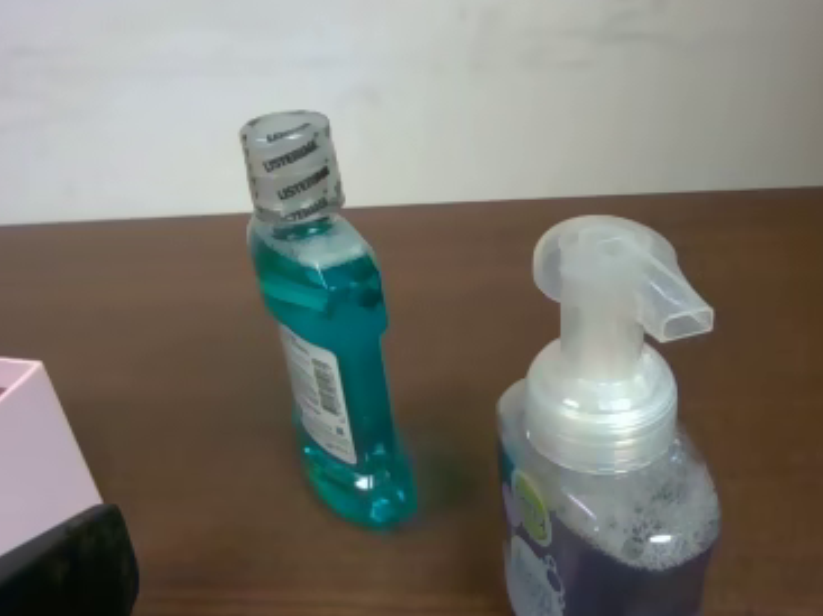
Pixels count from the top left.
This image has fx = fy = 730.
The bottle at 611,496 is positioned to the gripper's right.
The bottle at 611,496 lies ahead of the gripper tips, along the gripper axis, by 75 millimeters.
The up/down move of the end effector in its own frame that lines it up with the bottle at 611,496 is 57 millimeters down.
